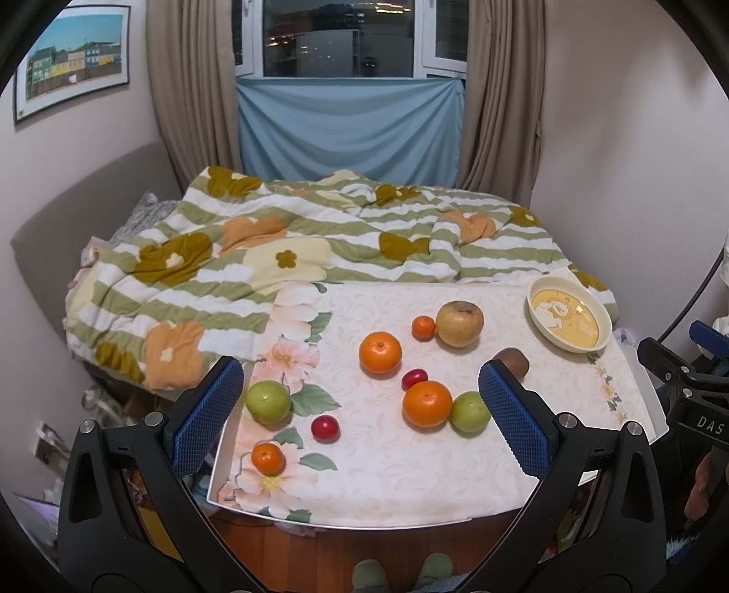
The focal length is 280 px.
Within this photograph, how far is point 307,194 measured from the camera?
1072 mm

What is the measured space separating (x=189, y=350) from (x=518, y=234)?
4.046 ft

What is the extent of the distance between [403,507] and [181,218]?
1.167 metres

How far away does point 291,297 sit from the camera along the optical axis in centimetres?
49.0

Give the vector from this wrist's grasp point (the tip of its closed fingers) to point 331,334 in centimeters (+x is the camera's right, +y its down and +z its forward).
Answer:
(-4.9, 5.1, 29.9)

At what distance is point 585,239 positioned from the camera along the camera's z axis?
0.948 m

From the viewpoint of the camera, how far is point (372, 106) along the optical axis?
1.365 m

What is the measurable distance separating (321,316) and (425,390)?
220 mm

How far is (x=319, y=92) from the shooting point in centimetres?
130.1

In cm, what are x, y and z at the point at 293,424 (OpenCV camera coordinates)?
(-8.7, 18.2, 31.0)

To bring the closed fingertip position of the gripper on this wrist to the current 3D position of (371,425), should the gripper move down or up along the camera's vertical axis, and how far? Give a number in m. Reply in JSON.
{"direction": "down", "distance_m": 0.146}

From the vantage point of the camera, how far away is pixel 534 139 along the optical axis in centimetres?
119.4

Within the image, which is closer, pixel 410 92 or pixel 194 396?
pixel 194 396

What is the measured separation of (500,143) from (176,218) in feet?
5.490

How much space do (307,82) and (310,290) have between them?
1356 mm

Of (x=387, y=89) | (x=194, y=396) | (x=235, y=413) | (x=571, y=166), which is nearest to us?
(x=194, y=396)

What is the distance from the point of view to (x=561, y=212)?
3.659ft

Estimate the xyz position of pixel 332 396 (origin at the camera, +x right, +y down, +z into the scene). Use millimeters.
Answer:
(-40, 154, 345)

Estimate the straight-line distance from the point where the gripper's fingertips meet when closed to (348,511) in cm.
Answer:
23.5

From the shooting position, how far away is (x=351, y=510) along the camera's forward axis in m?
0.226

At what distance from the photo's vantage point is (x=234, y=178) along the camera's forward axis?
1054 mm

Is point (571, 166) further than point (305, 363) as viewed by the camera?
Yes

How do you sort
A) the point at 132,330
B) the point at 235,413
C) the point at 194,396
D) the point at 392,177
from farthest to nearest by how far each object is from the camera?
the point at 392,177 > the point at 132,330 > the point at 235,413 > the point at 194,396

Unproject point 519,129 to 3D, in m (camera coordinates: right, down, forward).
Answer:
(0.877, -0.836, 1.233)

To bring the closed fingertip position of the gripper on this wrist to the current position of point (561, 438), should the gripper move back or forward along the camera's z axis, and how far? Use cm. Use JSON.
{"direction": "back", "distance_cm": 7.3}

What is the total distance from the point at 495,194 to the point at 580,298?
1.268 metres
